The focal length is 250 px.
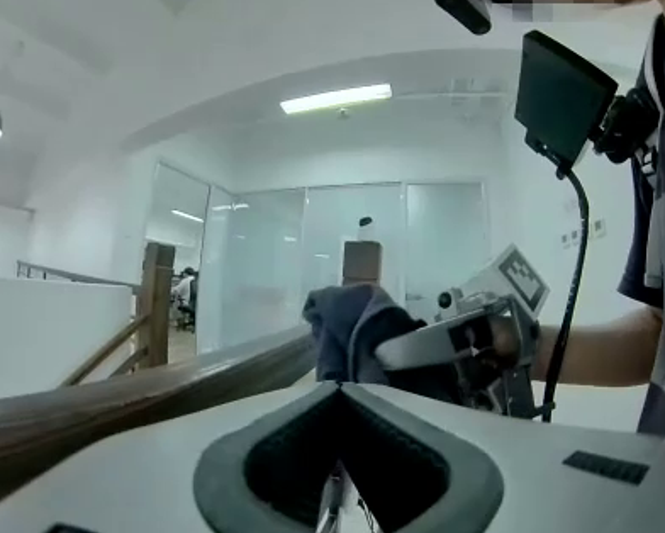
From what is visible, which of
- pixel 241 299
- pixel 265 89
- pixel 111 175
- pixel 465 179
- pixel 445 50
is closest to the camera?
pixel 445 50

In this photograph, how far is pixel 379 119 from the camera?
3037 mm

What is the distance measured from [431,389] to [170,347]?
4084 mm

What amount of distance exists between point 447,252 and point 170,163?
132.43 inches

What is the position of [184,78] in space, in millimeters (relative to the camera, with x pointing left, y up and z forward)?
(987, 1231, 1327)

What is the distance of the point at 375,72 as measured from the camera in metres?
1.107

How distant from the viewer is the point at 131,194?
2.219m

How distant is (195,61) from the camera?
1.260 m

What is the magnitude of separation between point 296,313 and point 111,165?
102.75 inches

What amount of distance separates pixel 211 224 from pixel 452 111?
11.348ft

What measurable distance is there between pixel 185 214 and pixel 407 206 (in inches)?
107.87

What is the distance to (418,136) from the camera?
2873mm

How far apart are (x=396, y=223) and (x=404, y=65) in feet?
6.449

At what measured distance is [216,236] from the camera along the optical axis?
3397mm

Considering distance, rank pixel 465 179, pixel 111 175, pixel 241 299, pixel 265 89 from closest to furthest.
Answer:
pixel 265 89
pixel 111 175
pixel 465 179
pixel 241 299

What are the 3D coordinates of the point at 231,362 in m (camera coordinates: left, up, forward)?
(0.106, -0.101, 0.252)

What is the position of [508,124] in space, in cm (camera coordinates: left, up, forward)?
(-192.0, 155.5, 225.0)

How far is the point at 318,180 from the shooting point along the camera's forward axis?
3.222 m

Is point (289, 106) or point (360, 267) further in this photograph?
point (289, 106)

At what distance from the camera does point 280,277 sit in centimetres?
325.6

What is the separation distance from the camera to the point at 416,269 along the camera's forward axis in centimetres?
280.2

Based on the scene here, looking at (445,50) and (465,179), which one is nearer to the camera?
(445,50)

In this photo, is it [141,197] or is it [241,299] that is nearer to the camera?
[141,197]
